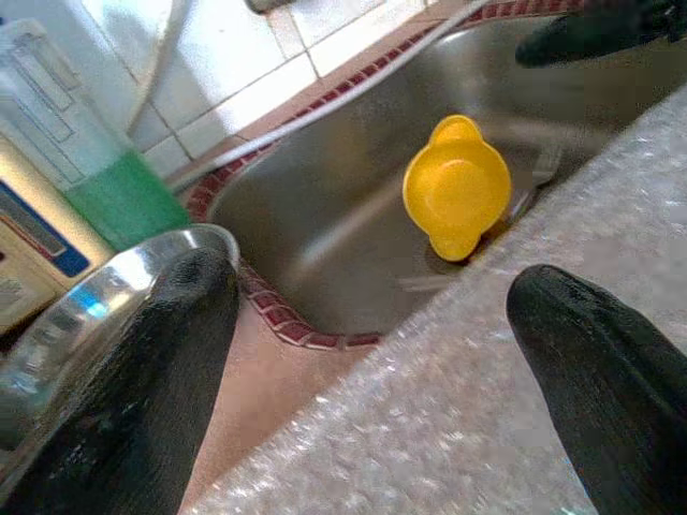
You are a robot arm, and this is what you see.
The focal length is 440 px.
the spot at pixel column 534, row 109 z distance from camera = 51 cm
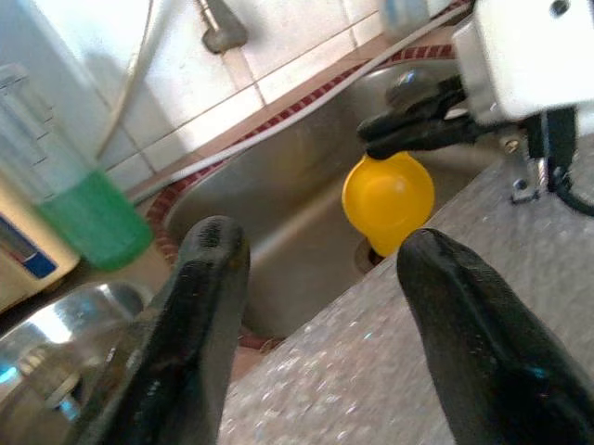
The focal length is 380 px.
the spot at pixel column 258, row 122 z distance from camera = 52 cm
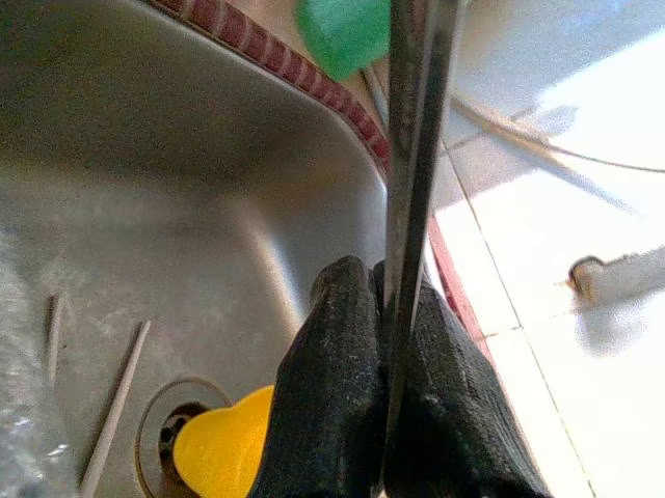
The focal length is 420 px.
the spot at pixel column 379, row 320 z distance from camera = 7 cm
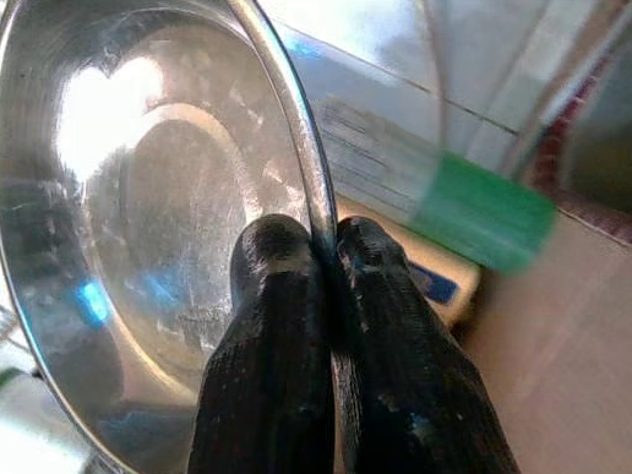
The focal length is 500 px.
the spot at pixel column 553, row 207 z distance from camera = 33 cm
